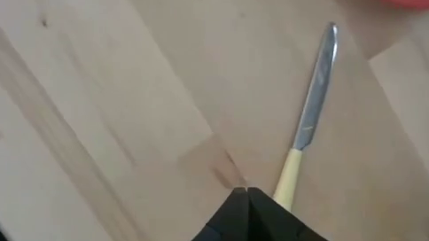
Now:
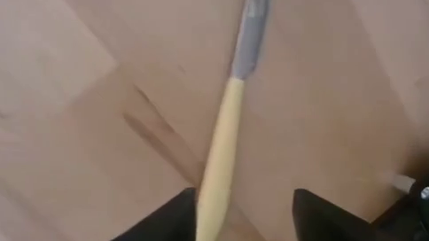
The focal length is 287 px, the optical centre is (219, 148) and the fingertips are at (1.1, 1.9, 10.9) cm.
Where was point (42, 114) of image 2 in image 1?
[159, 164]
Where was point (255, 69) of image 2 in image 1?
[311, 143]
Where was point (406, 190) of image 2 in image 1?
out of view
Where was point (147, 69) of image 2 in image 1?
[233, 138]
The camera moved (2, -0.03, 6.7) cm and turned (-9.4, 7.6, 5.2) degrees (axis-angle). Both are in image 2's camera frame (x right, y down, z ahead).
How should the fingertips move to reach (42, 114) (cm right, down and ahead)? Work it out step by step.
Match in image 1: (159, 164)
Lens distortion: small
Corrected for the turn = (159, 164) rotated by (9.4, -7.6, -5.2) degrees = (117, 124)
Shift in x = 117 - 42 = 75 px
Pixels from centre = 117 - 219 = -102 px
Depth = (focal length · move right - pixels from centre · move ahead) / shift = (287 · 2 - (-102) · 6.7) / 75 = (574 - (-683.4)) / 75 = 1257.4 / 75 = 16.8 cm
Right of the camera = (x - centre x) · depth / focal length = (42 - 219) · 16.8 / 287 = -10.4 cm
Down from the camera = (y - centre y) · depth / focal length = (114 - 148) · 16.8 / 287 = -2.0 cm
Offset = (right, down, depth) - fingertips = (-10.4, -2.0, 16.8) - (1.1, 1.9, 10.9) = (-11.5, -3.9, 5.9) cm
Would the fingertips close on that exact spot? no
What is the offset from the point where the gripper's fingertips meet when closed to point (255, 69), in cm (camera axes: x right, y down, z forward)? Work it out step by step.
Match in image 1: (311, 143)
Lens distortion: small
Corrected for the turn = (311, 143) rotated by (9.4, -7.6, -5.2) degrees = (269, 90)
Shift in y = 90 - 69 = 21 px
Pixels from centre = 90 - 148 = -58 px
Depth = (focal length · move down - pixels from centre · move ahead) / shift = (287 · (-0.03) - (-58) · 6.7) / 21 = (-8.61 - (-388.6)) / 21 = 379.99 / 21 = 18.1 cm
Right of the camera = (x - centre x) · depth / focal length = (255 - 219) · 18.1 / 287 = 2.3 cm
Down from the camera = (y - centre y) · depth / focal length = (69 - 148) · 18.1 / 287 = -5.0 cm
Offset = (right, down, depth) - fingertips = (2.3, -5.0, 18.1) - (1.1, 1.9, 10.9) = (1.2, -6.9, 7.2) cm
Would the fingertips close on that exact spot? no
